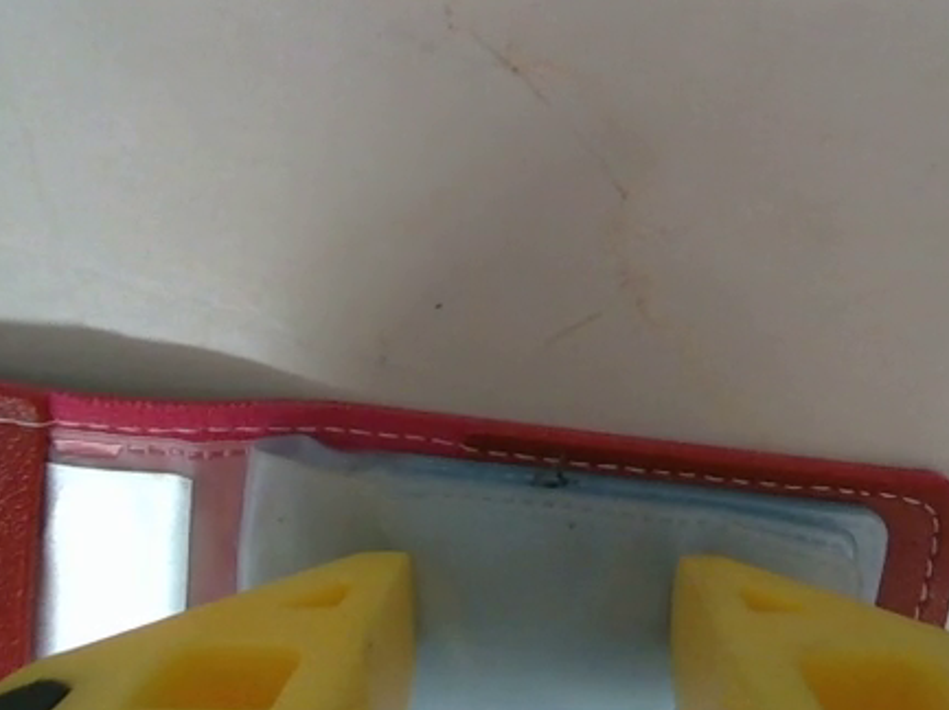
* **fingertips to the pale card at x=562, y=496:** 1 cm.
